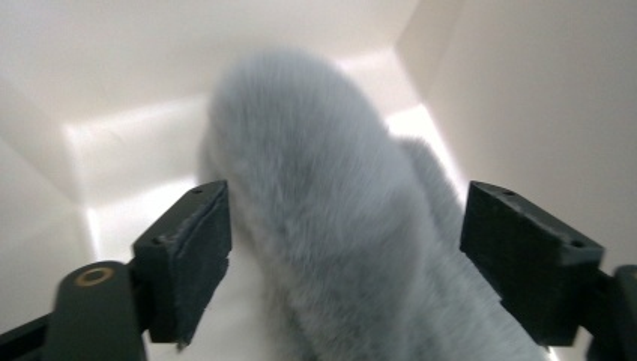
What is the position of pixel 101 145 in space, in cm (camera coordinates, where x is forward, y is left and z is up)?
(17.6, 11.8, 1.9)

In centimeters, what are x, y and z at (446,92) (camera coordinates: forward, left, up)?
(20.0, -7.9, 5.4)

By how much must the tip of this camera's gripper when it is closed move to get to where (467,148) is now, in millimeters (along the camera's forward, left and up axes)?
(84, -81, 27)

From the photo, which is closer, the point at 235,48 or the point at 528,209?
the point at 528,209

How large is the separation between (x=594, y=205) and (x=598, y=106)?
1.77 inches

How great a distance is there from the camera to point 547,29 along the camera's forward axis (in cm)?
14.3

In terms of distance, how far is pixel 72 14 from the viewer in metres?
0.130

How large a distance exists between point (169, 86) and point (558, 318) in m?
0.194

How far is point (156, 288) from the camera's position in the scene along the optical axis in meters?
0.068

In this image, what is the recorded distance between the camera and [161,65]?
16.8 cm

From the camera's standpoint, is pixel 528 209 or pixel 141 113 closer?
pixel 528 209

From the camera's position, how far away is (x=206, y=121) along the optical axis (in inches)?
7.43

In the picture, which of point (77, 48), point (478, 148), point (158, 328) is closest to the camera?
point (158, 328)

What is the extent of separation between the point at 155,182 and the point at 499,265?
16.4 cm

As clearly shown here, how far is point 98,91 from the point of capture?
0.545ft

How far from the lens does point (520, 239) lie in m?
0.079

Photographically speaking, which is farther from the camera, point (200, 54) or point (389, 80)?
point (389, 80)

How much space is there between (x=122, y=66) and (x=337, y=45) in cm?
12.2

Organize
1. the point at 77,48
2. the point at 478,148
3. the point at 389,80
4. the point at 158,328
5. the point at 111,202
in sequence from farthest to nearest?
the point at 389,80 > the point at 478,148 > the point at 111,202 > the point at 77,48 > the point at 158,328

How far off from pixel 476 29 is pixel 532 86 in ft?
0.140

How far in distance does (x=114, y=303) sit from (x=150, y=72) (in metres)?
0.146

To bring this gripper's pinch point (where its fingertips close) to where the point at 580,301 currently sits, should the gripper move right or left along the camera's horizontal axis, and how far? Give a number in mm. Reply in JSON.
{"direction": "right", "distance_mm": 47}

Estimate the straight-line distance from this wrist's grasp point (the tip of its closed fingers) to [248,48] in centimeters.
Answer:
11.6

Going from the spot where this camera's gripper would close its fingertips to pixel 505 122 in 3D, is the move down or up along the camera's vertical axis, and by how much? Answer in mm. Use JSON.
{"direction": "up", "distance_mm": 39}

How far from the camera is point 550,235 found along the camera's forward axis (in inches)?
2.80

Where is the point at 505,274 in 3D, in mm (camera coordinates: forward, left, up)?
(84, -48, -24)

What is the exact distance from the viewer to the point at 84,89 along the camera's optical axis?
0.163 metres
